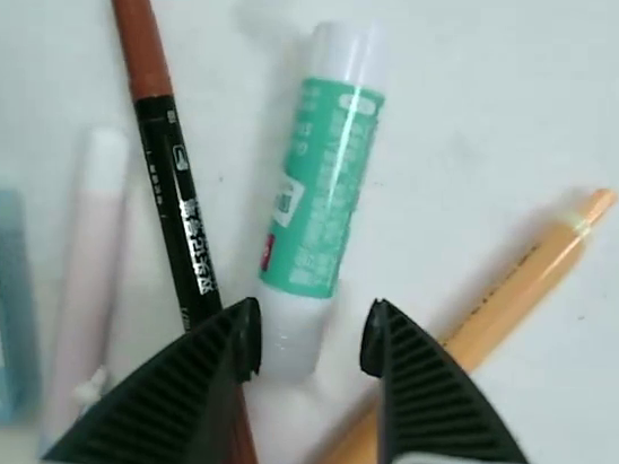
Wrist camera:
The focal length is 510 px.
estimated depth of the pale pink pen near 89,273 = 13.4 cm
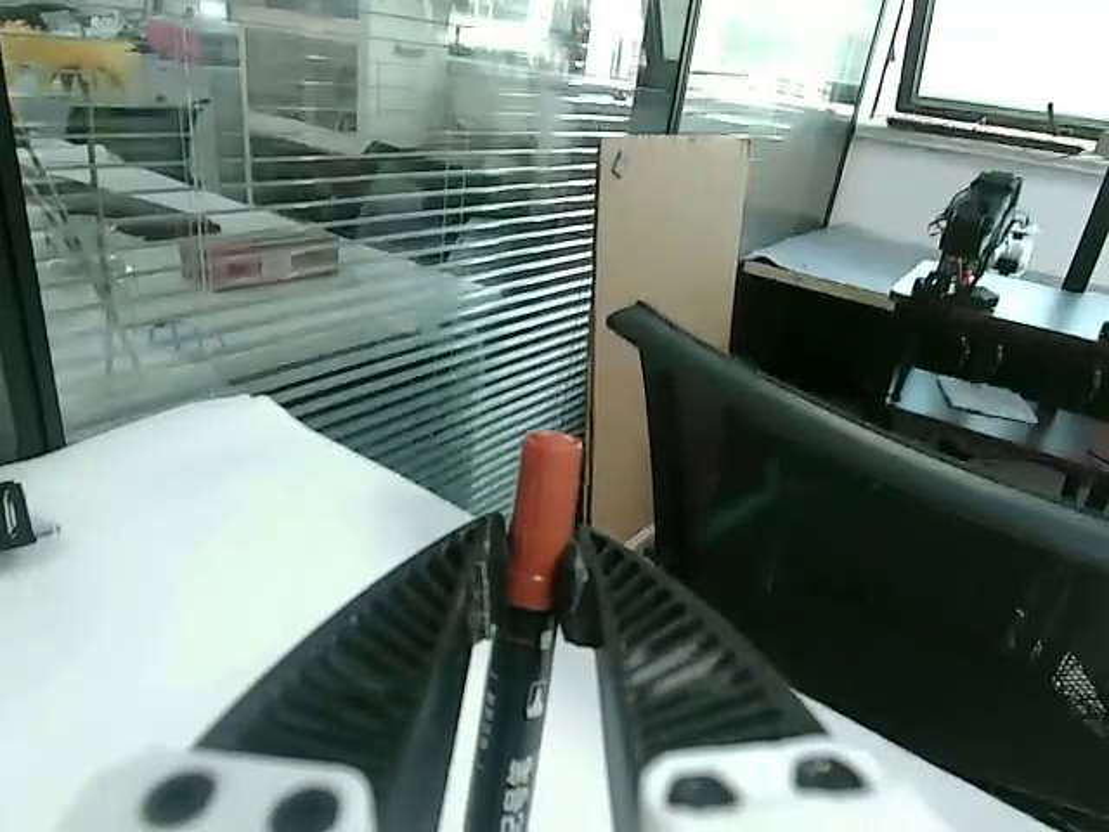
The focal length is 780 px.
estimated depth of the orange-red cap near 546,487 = 13.1 cm
